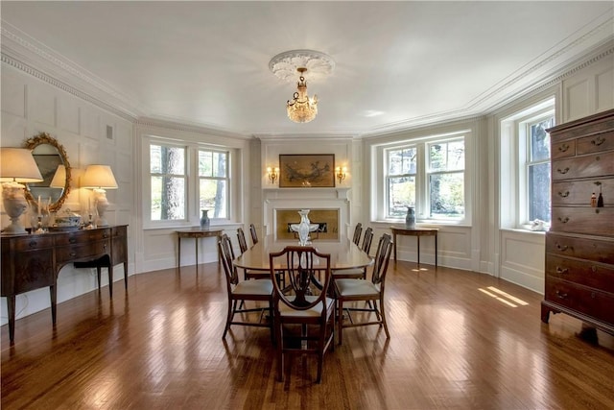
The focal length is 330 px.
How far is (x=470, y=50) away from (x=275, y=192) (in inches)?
176

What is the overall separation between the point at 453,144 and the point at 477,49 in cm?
298

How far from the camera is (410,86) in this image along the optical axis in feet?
14.0

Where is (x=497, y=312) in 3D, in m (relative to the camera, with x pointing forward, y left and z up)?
(3.45, -2.01, -1.14)

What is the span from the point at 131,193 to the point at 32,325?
8.60 feet

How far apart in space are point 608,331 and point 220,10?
3945 mm

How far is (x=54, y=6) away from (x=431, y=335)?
4.05 metres

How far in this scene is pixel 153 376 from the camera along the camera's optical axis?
2205mm

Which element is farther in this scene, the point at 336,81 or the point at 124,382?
the point at 336,81

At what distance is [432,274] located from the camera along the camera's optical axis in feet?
17.3

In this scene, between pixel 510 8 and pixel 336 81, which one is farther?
pixel 336 81

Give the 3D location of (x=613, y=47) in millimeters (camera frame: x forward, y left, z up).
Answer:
(3039, -2850, 1463)

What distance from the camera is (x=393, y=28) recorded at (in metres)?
2.83

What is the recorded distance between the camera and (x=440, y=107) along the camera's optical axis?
516cm

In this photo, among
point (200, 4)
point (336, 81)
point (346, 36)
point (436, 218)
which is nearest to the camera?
point (200, 4)

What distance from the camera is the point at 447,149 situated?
6.09m

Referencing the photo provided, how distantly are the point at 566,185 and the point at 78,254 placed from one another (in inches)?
192

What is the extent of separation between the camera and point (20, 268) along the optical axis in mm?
2840

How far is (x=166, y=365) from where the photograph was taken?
236 centimetres

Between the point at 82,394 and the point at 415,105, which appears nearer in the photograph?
the point at 82,394

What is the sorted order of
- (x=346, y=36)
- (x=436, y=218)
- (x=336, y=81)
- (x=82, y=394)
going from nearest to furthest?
(x=82, y=394)
(x=346, y=36)
(x=336, y=81)
(x=436, y=218)

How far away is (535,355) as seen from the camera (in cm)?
247

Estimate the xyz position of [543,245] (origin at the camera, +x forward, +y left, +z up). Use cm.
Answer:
(417, -302, -51)
